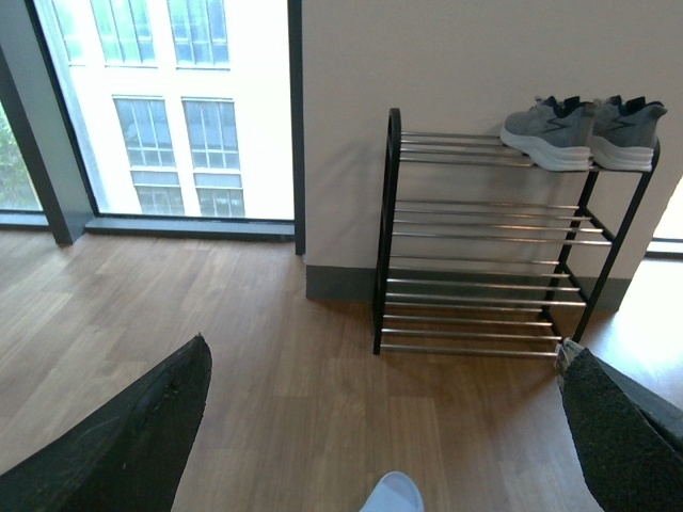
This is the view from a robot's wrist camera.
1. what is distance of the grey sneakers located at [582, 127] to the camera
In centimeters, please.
Approximately 69.1 cm
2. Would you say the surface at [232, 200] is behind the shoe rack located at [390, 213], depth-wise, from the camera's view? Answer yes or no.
Yes
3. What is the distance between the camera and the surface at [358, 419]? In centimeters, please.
Approximately 84.6 cm
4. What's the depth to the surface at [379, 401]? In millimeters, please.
Approximately 882 mm
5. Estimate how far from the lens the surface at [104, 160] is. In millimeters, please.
Approximately 1519 mm
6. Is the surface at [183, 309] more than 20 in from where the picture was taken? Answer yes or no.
Yes
